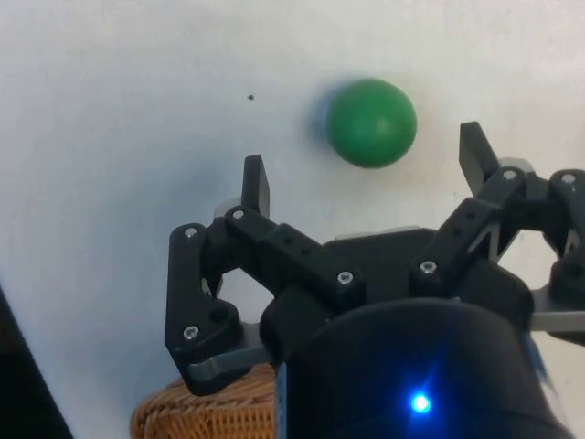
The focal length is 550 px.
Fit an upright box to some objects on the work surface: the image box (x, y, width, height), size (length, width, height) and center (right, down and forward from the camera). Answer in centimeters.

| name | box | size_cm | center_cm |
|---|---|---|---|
| green ball | [326, 80, 91, 87] | [4.1, 3.6, 4.0] | [3.7, -5.1, 27.6] |

